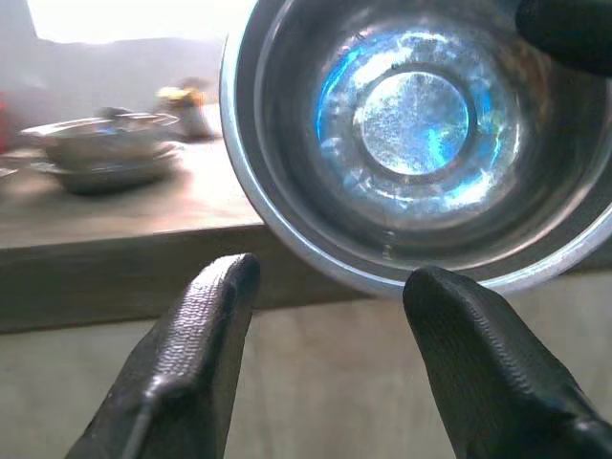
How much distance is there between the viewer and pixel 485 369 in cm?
6.6

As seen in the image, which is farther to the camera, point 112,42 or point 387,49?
point 112,42

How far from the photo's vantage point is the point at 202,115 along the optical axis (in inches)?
29.72

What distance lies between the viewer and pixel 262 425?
45.9 centimetres

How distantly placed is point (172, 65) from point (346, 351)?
28.34 inches

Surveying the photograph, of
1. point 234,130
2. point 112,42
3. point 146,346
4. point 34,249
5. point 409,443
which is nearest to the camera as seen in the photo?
point 146,346

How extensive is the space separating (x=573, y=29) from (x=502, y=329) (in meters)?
0.11

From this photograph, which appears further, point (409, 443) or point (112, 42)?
point (112, 42)

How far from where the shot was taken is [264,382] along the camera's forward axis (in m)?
0.43

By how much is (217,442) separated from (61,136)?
0.46 m

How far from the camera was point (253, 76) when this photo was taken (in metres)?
0.15

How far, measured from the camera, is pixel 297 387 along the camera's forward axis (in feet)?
1.43

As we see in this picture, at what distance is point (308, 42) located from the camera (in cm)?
16.3

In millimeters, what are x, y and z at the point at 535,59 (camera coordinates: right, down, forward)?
(84, -64, 144)

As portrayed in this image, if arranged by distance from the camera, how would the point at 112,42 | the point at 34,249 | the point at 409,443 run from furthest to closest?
1. the point at 112,42
2. the point at 409,443
3. the point at 34,249

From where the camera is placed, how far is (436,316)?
0.09 metres

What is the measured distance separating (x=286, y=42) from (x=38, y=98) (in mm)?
922

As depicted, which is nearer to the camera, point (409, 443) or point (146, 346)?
point (146, 346)

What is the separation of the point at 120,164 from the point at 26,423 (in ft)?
1.03

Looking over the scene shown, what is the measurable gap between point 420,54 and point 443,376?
0.13m

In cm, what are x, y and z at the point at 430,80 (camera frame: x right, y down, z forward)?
(5.1, -6.3, 16.2)

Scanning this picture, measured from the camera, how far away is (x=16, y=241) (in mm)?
352

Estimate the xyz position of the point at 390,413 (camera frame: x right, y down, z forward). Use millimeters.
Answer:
(97, 219, 464)
